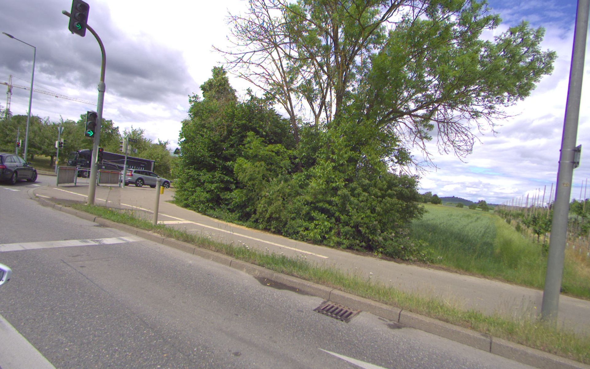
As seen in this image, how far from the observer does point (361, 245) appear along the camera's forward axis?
10.5 meters

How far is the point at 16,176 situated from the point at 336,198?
1592cm

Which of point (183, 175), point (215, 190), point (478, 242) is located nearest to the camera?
point (215, 190)

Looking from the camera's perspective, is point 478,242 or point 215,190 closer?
point 215,190

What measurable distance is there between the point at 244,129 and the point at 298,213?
5.12m

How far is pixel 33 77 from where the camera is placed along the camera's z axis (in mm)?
26106

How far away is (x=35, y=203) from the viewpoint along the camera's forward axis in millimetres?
10157

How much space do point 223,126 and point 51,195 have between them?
792 cm

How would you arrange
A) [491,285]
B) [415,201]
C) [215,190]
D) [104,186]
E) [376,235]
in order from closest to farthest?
[491,285] → [376,235] → [415,201] → [215,190] → [104,186]

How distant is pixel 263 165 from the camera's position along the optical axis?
11458 mm

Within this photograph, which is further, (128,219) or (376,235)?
(376,235)

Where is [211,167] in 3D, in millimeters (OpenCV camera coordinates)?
(-4385, -1240, 15613)

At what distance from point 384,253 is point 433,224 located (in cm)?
1625

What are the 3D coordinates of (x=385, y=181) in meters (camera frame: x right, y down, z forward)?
(3.15, -0.37, 10.73)

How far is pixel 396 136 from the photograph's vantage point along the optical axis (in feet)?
41.1

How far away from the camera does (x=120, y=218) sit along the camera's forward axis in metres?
7.91

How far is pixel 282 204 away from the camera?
1147 centimetres

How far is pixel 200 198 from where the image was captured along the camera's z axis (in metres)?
13.9

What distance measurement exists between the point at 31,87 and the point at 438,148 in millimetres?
32171

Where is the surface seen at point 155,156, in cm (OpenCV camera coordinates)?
(-2153, -529, 4615)

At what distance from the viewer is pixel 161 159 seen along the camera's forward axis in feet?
161

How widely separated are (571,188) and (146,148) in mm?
50202

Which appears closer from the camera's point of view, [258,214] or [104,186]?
[258,214]
